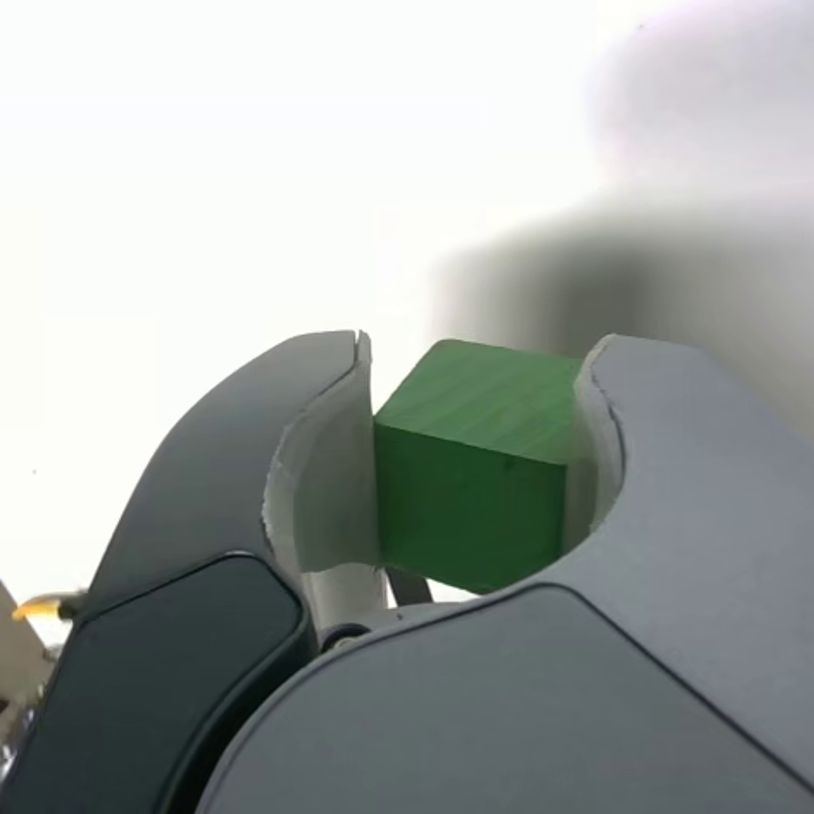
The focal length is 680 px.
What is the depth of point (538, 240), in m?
0.226
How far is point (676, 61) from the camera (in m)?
0.188
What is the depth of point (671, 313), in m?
0.225
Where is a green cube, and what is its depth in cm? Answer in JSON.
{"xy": [475, 464], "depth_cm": 11.3}
